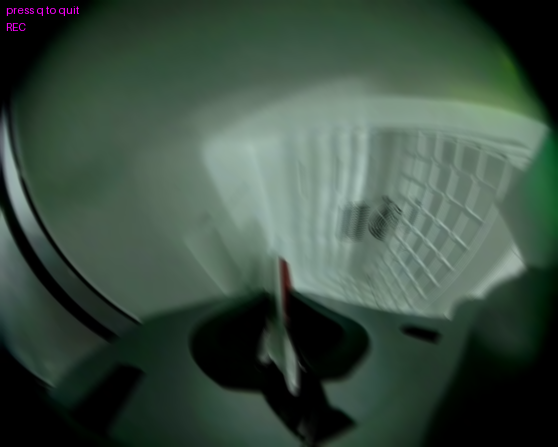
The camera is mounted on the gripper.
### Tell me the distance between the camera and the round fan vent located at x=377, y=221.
The camera is 8.9 in from the round fan vent located at x=377, y=221.

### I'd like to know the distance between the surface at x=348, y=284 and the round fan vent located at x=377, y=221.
They're about 7.4 in apart.

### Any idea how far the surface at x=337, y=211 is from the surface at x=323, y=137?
Around 5.1 in.

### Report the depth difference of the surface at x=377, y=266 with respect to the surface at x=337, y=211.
The surface at x=377, y=266 is 1.4 in farther back.

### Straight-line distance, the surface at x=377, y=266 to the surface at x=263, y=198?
Approximately 11.9 in.

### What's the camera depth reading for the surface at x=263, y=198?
I'd estimate 8.3 in.

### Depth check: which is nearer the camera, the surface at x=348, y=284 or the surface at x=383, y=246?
That would be the surface at x=383, y=246.

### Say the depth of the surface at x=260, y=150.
Depth: 6.7 in.

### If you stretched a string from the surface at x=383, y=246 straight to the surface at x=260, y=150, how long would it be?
The distance is about 11.9 in.

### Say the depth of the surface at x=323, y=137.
Maybe 6.2 in.

